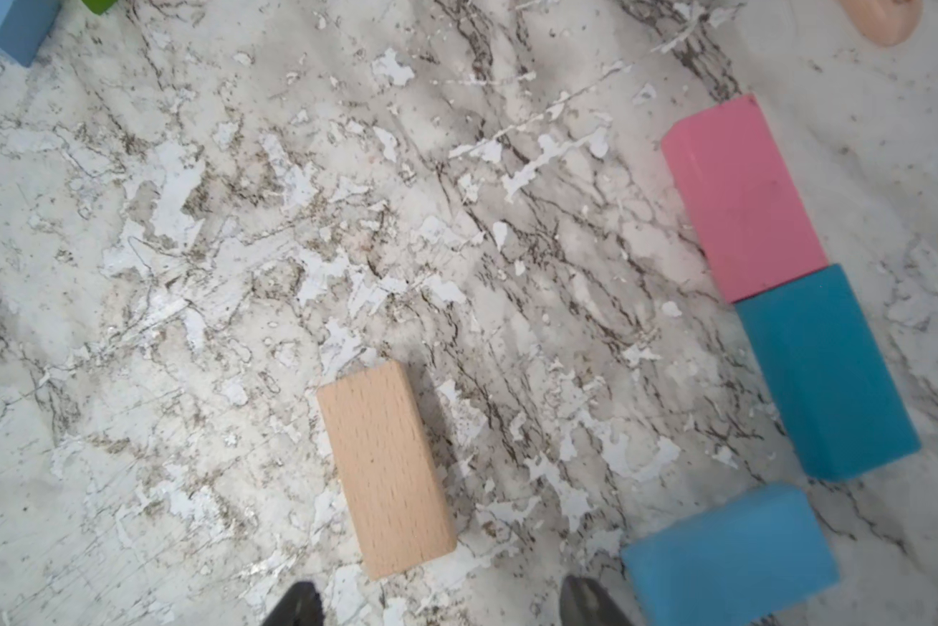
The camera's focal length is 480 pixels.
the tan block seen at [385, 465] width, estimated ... 3.0cm
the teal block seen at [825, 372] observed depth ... 15.4cm
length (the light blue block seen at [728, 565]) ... 5.9cm
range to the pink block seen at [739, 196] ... 16.1cm
